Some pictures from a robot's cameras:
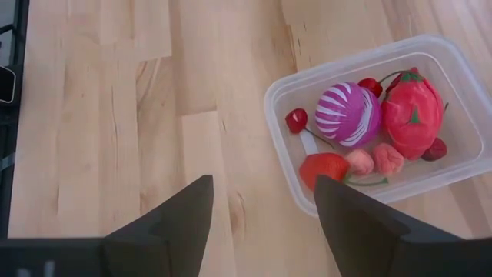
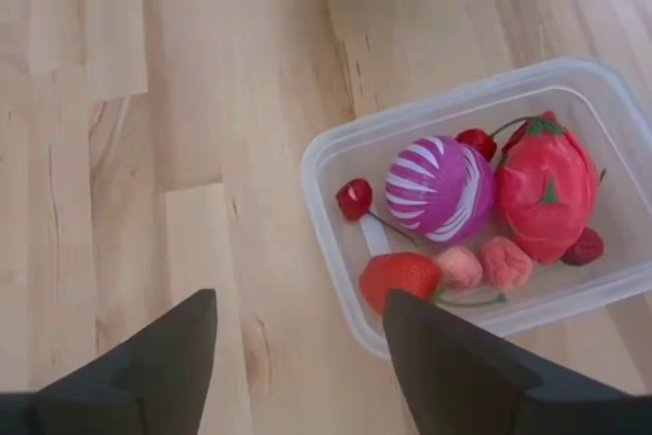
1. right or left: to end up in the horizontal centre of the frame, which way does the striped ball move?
Left
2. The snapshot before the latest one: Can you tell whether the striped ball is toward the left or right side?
Right
